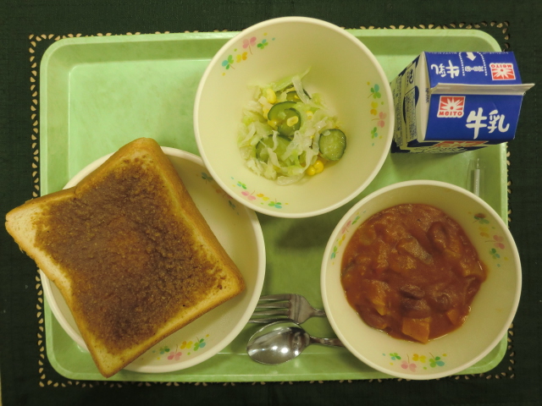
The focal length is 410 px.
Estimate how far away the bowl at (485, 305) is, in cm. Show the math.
Opposite edges: (320, 279), (521, 279)
Physical span: about 14.9 cm
Span in the image = 521 - 320 = 201 px
Distance from the camera = focal length * physical span / span in the image = 410 * 14.9 / 201 = 30.4 cm
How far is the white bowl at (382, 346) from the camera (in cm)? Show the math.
Opposite edges: (320, 279), (521, 279)
Physical span: about 14.9 cm
Span in the image = 521 - 320 = 201 px
Distance from the camera = focal length * physical span / span in the image = 410 * 14.9 / 201 = 30.4 cm
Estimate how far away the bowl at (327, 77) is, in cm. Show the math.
Opposite edges: (193, 117), (394, 117)
Physical span: about 14.9 cm
Span in the image = 394 - 193 = 201 px
Distance from the camera = focal length * physical span / span in the image = 410 * 14.9 / 201 = 30.4 cm
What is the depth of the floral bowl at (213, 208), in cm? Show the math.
Opposite edges: (232, 199), (85, 350)
Physical span: about 16.5 cm
Span in the image = sqrt((232 - 85)^2 + (350 - 199)^2) = 211 px
Distance from the camera = focal length * physical span / span in the image = 410 * 16.5 / 211 = 32.1 cm
